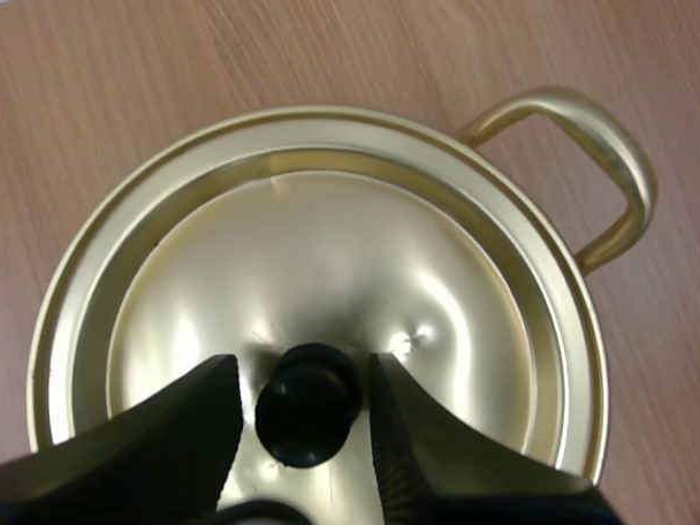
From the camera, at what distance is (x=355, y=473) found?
132 millimetres

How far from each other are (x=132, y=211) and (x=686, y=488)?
0.249m

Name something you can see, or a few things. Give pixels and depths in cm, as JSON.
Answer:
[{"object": "glossy golden lid", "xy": [321, 245], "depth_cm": 14.0}]

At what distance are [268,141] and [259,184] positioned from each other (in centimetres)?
1.4

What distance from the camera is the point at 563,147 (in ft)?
0.649

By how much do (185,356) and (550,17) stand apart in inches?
8.18

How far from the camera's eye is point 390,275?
0.454 ft

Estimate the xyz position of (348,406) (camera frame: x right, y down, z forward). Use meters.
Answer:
(0.000, 0.035, 0.108)

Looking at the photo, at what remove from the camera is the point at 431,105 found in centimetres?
20.0

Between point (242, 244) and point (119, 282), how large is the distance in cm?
4.1

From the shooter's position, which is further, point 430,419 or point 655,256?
point 655,256

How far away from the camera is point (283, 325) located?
5.51 inches

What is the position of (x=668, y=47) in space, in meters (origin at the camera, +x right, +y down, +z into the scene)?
(0.142, -0.096, 0.196)

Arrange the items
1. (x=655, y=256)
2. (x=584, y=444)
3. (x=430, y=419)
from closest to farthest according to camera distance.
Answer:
(x=430, y=419), (x=584, y=444), (x=655, y=256)

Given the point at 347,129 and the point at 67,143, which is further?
the point at 67,143

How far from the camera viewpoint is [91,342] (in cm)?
14.1

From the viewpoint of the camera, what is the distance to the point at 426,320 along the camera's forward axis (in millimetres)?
138

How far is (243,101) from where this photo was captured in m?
0.204
